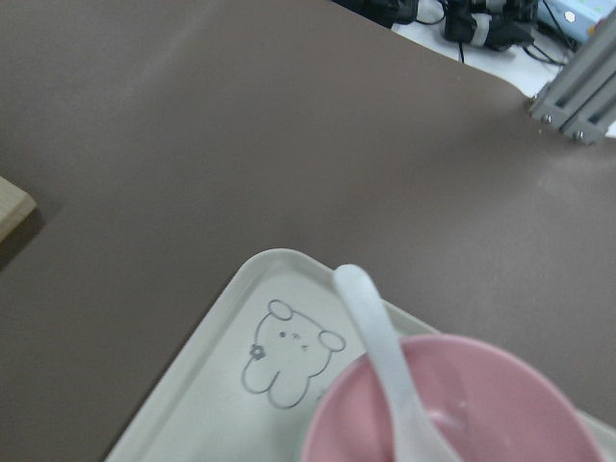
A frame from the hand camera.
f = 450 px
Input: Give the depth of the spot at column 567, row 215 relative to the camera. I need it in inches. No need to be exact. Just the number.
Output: 15
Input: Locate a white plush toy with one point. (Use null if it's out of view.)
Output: null
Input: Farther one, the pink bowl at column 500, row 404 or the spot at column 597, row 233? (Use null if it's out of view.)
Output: spot at column 597, row 233
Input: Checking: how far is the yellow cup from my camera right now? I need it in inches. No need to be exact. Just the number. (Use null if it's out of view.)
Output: null
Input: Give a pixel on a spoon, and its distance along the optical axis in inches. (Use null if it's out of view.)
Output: column 375, row 337, 9 inches
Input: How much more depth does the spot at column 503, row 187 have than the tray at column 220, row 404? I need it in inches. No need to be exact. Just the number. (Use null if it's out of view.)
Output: 4
